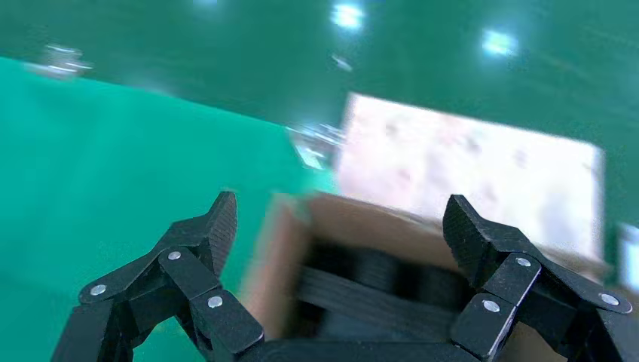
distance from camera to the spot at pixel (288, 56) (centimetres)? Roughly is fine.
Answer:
51cm
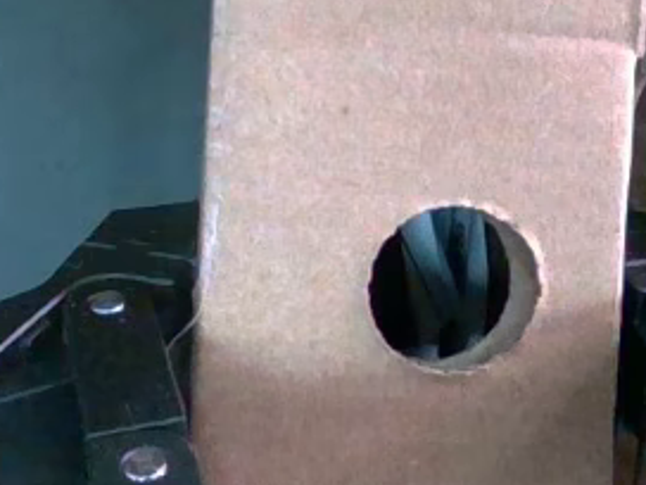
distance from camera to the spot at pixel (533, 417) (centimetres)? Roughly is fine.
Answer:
13cm
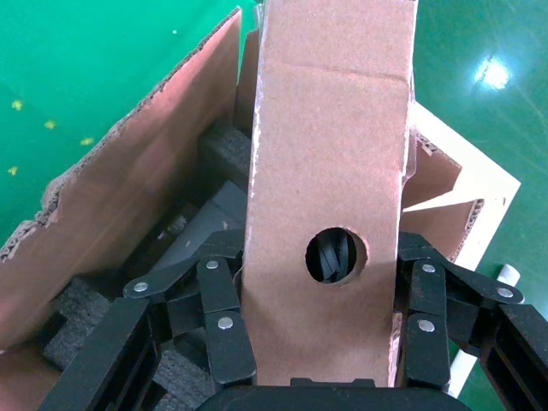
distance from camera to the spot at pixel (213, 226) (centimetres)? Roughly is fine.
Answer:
55cm
